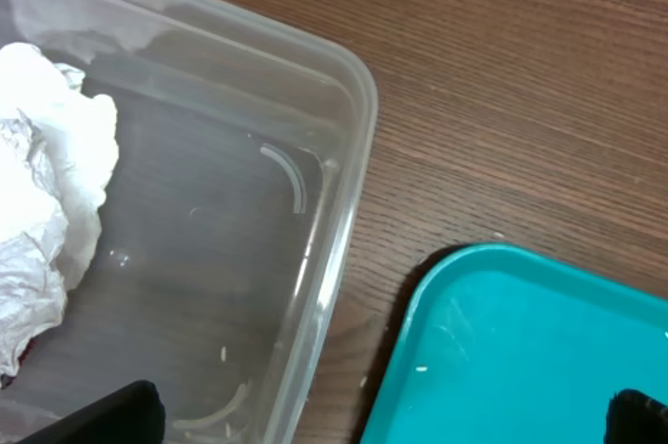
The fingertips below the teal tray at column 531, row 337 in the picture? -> yes
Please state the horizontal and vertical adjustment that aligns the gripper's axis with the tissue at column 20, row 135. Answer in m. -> 0.142 left, 0.031 up
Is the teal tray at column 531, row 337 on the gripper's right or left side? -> right
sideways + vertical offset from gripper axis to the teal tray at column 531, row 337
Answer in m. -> 0.082 right, 0.090 down
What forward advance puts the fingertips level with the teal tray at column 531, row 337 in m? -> 0.141
